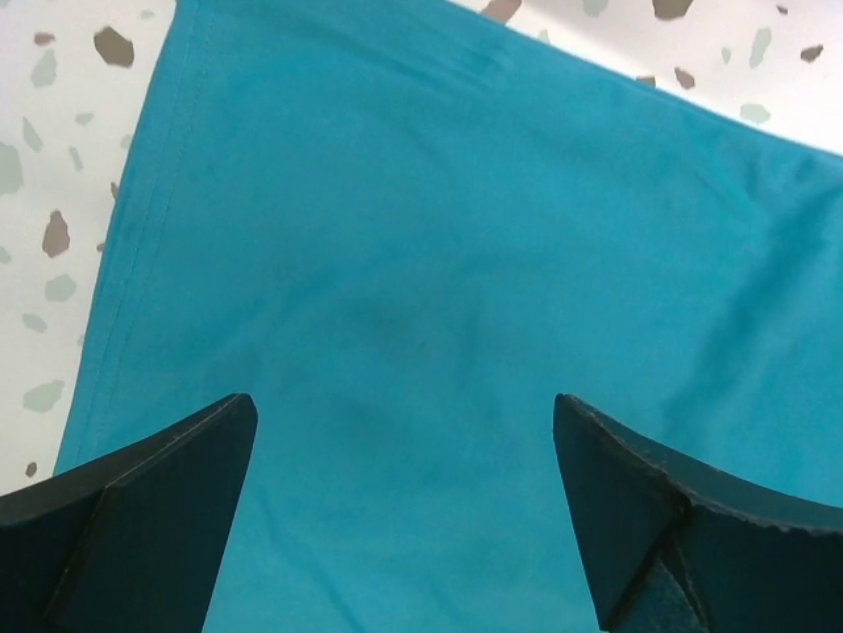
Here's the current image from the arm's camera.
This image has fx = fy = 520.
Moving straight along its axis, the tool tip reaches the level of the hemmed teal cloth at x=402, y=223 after 4 inches.
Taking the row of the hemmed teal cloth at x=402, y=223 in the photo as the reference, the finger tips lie below it.
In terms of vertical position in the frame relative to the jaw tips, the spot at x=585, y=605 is further down.
